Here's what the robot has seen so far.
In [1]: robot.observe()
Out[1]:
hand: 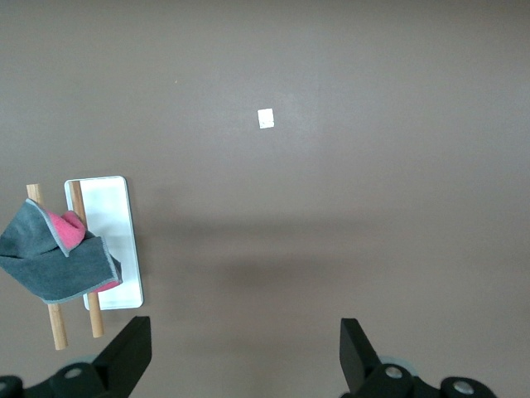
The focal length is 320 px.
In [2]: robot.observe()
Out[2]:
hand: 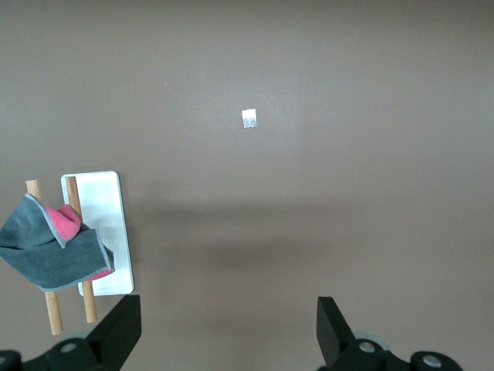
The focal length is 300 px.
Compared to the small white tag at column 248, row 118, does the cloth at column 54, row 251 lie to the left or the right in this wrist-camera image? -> Left.
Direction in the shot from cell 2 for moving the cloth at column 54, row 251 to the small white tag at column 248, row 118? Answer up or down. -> Up.
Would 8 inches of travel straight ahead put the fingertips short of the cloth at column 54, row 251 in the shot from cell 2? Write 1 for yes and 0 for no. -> 1
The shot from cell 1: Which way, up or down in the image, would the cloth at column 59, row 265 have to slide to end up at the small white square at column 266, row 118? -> Up.
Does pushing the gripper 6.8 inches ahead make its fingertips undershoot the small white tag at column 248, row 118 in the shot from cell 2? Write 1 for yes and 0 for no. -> 1
